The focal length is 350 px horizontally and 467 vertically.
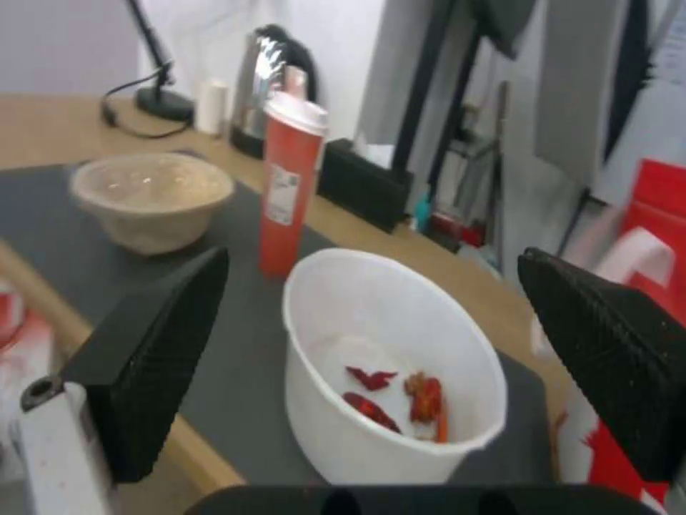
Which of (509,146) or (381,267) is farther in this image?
(509,146)

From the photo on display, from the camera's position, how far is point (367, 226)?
2.649 feet

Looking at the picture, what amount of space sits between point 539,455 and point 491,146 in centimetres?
253.7

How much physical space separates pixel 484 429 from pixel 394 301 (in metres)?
0.179

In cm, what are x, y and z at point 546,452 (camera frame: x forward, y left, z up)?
(43.5, -25.5, -18.4)

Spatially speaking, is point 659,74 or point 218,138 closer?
point 218,138

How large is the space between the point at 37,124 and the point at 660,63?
3018 mm

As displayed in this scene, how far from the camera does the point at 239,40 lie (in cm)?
102.2

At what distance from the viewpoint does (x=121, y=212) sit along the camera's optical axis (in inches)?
15.46

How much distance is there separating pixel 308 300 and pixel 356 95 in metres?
0.600

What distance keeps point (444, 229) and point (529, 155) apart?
81.79 inches

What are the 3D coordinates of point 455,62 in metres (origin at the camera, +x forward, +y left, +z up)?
(1.280, -0.411, 0.544)

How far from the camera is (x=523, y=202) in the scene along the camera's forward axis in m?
3.115

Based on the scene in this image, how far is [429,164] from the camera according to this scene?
148.4cm

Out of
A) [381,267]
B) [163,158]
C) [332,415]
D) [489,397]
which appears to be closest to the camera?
[332,415]

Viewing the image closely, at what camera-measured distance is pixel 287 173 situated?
0.467m

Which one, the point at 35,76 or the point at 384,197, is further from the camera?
the point at 35,76

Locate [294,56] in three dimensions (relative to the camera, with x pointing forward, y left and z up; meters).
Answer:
(0.850, 0.123, 0.371)

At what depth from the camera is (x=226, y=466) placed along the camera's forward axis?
301 mm

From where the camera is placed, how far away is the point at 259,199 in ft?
2.347

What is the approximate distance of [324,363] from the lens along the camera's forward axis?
1.383 feet

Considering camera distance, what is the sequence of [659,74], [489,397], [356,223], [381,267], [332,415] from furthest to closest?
[659,74] → [356,223] → [381,267] → [489,397] → [332,415]

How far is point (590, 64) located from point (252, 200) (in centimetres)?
149.9
